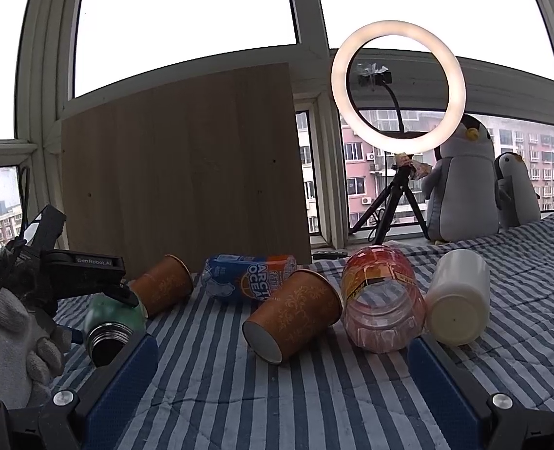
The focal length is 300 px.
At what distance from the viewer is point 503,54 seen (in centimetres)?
57.3

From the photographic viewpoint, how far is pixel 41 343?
0.169m

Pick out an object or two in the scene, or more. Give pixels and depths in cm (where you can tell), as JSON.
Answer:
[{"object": "green cup", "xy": [112, 325], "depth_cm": 25.4}, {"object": "wooden board", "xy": [182, 168], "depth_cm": 56.4}, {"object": "clear plastic jar", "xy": [380, 300]}, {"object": "orange paper cup", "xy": [292, 319], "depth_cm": 26.4}, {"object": "white cup", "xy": [458, 297], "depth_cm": 23.3}]

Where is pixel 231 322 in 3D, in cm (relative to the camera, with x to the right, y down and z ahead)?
(-5.7, 12.1, 35.7)

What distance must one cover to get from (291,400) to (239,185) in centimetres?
41.8

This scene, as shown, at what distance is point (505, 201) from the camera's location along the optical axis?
0.557 meters

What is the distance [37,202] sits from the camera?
59.8 cm

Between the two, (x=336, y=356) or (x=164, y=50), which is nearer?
(x=336, y=356)

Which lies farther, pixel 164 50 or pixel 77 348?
pixel 164 50

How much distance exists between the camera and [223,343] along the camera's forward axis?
0.314 m

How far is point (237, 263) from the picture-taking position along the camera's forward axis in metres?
0.399

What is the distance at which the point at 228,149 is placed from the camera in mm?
559

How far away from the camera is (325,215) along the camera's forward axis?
2.145 feet

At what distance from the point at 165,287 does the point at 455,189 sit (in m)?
0.580

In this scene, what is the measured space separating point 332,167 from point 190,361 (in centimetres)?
47.2

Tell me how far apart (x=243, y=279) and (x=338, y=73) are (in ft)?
1.366

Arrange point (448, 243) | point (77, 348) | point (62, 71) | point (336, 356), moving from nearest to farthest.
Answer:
point (336, 356)
point (77, 348)
point (448, 243)
point (62, 71)

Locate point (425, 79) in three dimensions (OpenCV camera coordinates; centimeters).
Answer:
(32.0, -32.5, 54.7)
